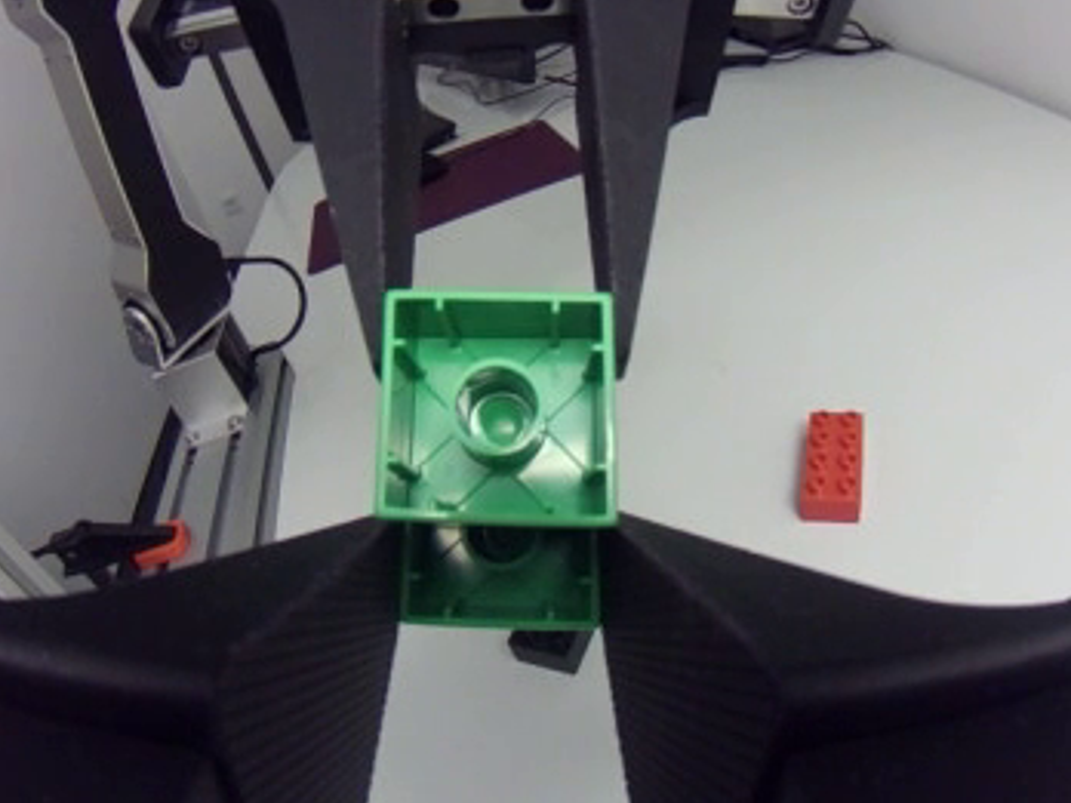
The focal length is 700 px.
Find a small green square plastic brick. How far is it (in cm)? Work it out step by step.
Position in the image: (497, 429)
Opposite edges: (495, 525), (503, 294)
Size in the image = sqrt((503 - 495)^2 + (525 - 294)^2) = 231 px
Real size ≈ 3.1 cm
Depth = focal length * real size / size in the image = 700 * 3.1 / 231 = 9.4 cm
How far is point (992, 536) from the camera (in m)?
0.278
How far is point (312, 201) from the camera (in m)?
1.000
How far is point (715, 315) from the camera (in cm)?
49.4
